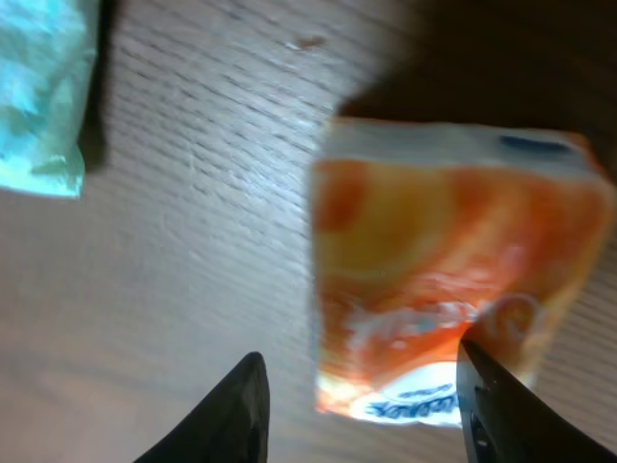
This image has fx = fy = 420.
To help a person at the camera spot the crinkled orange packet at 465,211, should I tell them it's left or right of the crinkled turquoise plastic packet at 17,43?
Right
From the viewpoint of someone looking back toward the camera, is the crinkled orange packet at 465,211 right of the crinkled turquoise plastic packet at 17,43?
No
